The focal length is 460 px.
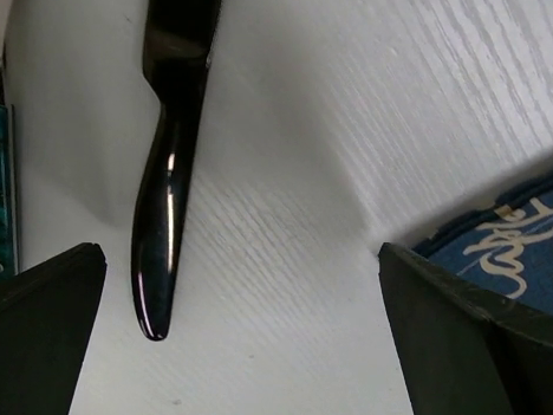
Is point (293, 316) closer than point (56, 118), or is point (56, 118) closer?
point (56, 118)

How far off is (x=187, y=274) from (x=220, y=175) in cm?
4.3

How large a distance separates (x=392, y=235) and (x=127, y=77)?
0.10m

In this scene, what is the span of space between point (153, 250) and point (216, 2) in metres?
0.08

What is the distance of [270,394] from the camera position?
7.93 inches

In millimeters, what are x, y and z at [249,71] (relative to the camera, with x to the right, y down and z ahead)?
(-8, -39, 133)

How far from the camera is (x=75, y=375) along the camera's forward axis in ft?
0.41

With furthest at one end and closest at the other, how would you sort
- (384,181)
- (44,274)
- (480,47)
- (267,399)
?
(267,399) → (384,181) → (480,47) → (44,274)

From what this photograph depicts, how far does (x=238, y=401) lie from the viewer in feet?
0.67

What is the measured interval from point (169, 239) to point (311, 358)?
8.0 cm

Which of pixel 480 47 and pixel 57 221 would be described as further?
pixel 57 221

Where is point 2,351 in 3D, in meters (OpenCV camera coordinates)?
(-0.055, 0.029, 0.091)

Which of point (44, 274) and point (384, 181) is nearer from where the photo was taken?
point (44, 274)

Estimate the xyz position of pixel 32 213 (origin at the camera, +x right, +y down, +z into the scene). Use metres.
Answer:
(-0.084, 0.002, 0.154)

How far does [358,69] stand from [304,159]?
32 mm

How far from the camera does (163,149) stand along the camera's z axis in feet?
0.47

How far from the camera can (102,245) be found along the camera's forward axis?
0.16 metres

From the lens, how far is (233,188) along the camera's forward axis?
15.2cm

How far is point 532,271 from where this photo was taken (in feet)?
0.55

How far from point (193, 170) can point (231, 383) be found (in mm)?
101

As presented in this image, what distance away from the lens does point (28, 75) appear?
0.432 feet

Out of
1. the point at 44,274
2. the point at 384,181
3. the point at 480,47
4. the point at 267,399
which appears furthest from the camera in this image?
the point at 267,399

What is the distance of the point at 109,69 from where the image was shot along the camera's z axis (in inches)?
5.18
